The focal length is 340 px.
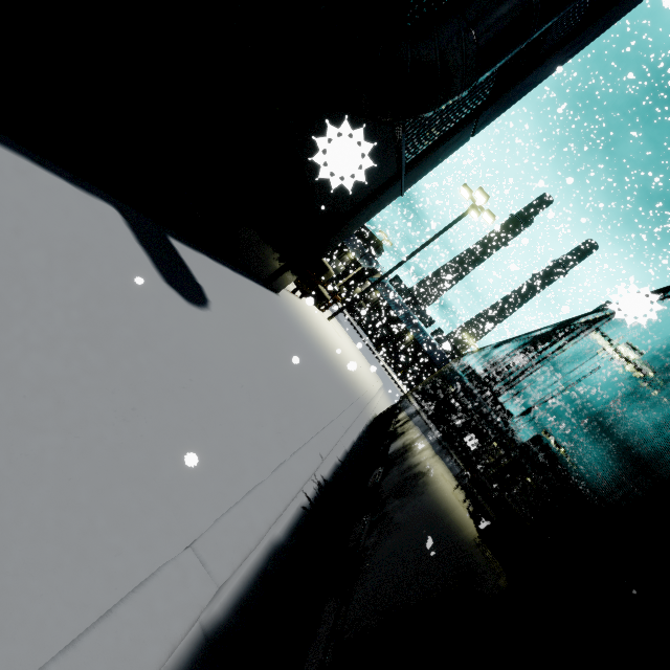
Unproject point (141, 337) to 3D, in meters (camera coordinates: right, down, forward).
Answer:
(-1.85, 0.03, 3.20)

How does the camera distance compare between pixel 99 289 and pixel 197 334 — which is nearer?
pixel 99 289

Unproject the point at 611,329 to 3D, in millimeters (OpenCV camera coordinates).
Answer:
(2074, -43, 2510)

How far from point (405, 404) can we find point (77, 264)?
7370mm

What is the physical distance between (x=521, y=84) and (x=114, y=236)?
10596 mm

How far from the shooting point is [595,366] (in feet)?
6.63

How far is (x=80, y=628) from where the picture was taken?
1.47 m

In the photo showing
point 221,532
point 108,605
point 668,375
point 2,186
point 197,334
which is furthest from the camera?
point 197,334

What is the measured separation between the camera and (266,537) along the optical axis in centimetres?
316

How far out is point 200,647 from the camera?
204cm

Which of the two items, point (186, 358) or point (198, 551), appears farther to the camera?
point (186, 358)

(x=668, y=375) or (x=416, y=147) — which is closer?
(x=668, y=375)

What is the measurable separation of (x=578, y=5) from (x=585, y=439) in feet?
37.5

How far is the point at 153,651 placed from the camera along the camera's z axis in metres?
1.62

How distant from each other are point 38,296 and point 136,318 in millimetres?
906

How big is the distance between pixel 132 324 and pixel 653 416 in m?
3.69

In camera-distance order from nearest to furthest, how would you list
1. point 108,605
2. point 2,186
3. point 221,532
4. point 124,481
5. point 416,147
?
point 108,605
point 124,481
point 221,532
point 2,186
point 416,147

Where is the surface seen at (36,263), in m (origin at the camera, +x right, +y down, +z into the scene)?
(-2.39, -0.57, 2.67)

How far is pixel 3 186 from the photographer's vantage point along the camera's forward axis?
291cm

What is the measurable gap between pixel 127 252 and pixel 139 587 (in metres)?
3.58

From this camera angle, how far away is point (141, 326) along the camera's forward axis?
331 centimetres

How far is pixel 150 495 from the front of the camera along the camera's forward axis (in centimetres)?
217

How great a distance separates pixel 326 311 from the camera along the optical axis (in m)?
20.6
